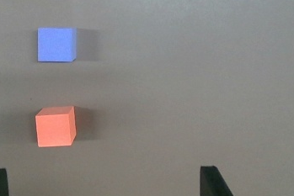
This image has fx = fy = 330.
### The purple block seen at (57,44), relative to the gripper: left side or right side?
Left, that's it.

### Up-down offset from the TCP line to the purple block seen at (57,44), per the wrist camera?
Offset is 2.9 cm up.

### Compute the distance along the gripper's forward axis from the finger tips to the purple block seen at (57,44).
43.0 cm forward.

